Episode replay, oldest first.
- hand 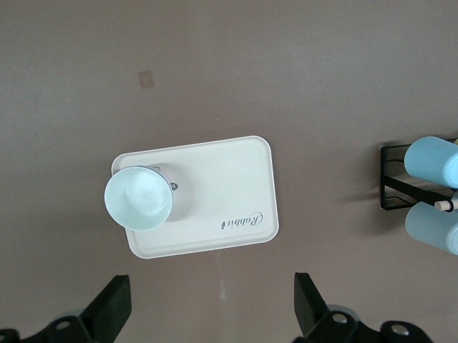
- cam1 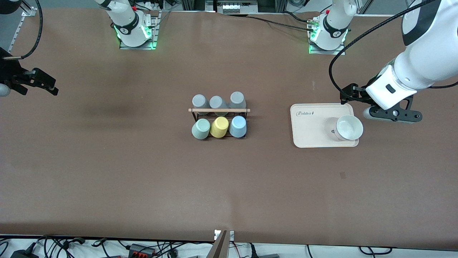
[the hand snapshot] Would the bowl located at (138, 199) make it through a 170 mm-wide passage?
yes
